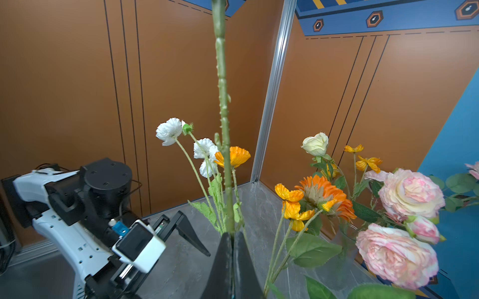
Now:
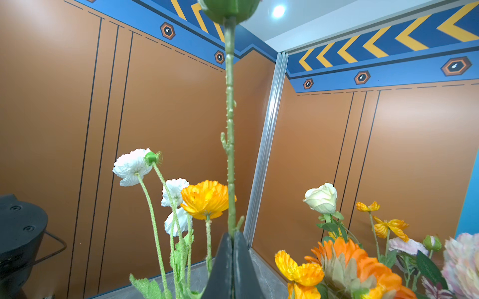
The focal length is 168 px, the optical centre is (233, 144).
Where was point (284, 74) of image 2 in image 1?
[294, 13]
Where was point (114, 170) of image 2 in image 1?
[157, 135]
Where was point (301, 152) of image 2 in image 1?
[305, 99]
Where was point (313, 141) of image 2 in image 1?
[317, 89]
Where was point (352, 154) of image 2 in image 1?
[351, 102]
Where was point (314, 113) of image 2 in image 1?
[321, 60]
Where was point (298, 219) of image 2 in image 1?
[298, 157]
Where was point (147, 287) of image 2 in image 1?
[199, 206]
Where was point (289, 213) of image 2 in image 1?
[291, 153]
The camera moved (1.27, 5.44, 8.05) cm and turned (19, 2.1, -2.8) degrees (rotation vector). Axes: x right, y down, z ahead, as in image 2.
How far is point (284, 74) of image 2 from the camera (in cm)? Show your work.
In image 1: (294, 13)
Lens distortion: small, but non-square pixels can throw off triangulation
Depth by eye ≈ 83.8 cm
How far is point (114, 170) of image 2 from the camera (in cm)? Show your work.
In image 1: (157, 135)
Lens distortion: small
Without the rotation = (157, 135) rotated by (-19, -2.1, 2.8) degrees = (146, 188)
Shift in x = 146 - 114 = 32 px
Pixels from centre = 146 - 233 = -87 px
Depth = (focal length * move right - pixels from centre * move ahead) / shift = (168 * 1.27 - (-87) * 8.05) / 32 = (213.36 - (-700.35)) / 32 = 913.71 / 32 = 28.6 cm
